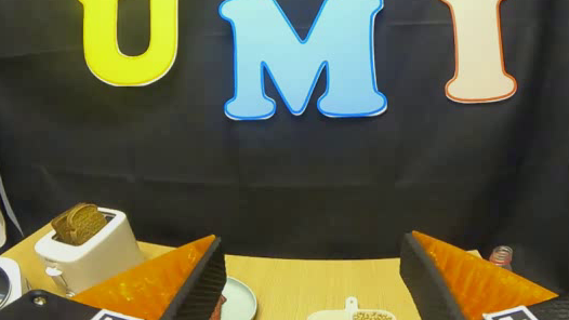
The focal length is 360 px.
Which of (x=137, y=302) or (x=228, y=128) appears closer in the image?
(x=137, y=302)

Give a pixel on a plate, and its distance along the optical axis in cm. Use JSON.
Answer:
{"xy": [238, 309], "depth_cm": 59.5}

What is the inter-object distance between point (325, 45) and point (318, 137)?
0.724 feet

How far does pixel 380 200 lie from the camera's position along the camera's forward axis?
760 mm

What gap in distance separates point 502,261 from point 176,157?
2.296ft

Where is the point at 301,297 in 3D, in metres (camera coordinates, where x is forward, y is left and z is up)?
(0.632, -0.027, -0.309)

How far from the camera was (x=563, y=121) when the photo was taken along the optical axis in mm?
590

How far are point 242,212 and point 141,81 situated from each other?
422mm

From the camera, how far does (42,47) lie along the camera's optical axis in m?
0.74

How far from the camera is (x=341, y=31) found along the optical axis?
66.2 cm

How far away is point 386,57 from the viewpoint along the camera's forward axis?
26.17 inches

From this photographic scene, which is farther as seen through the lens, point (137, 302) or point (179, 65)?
point (179, 65)

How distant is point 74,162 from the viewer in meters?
0.85

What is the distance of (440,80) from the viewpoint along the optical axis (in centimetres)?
66.0

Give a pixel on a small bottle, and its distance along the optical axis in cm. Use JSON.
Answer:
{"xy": [501, 256], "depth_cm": 38.9}

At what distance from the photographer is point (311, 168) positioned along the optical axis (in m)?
0.76

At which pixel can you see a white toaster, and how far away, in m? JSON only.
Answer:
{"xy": [90, 251], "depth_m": 0.546}

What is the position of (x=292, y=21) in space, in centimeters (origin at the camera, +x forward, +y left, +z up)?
(67.0, -1.4, 32.6)

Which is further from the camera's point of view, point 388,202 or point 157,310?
point 388,202

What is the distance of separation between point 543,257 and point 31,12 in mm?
1528

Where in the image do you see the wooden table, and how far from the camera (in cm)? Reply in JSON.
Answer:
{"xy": [308, 288], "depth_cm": 65.8}
